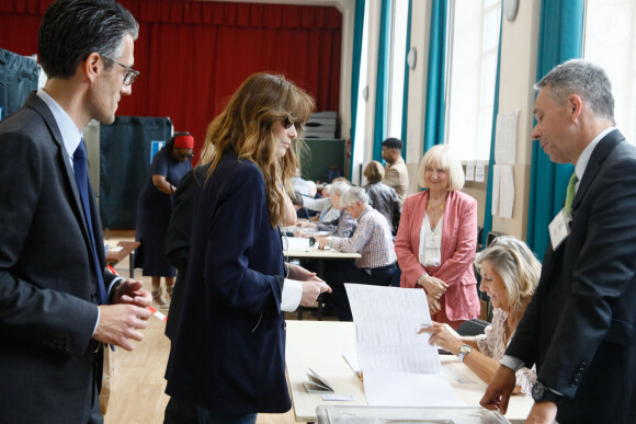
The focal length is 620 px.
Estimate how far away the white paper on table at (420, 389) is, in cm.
182.8
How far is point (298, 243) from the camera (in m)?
5.71
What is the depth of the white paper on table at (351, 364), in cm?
213.1
